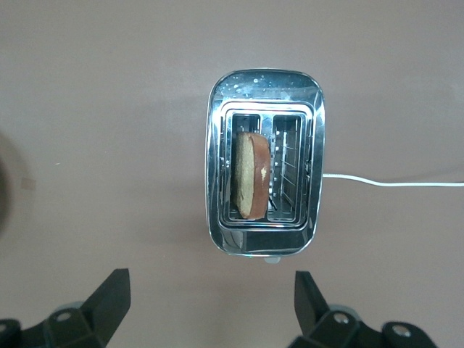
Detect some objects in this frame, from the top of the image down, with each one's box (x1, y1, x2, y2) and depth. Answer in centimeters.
- silver metal toaster: [205, 69, 325, 257], 35.2 cm
- bread slice: [233, 132, 270, 220], 31.7 cm

